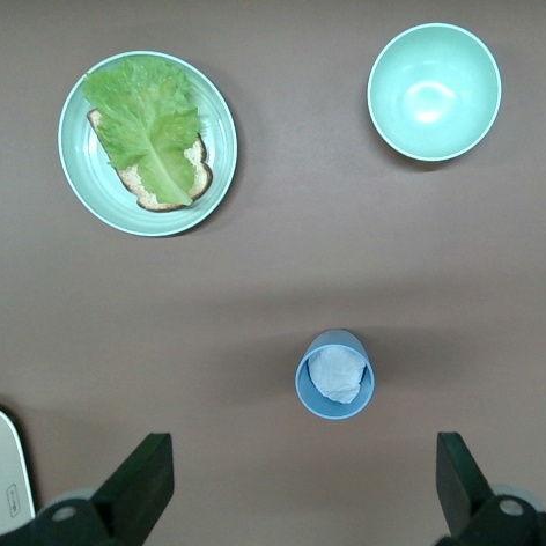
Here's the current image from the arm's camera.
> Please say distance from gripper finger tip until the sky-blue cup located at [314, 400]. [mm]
That's about 316 mm.
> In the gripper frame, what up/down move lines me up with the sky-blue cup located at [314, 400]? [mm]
You'd move 99 mm down.
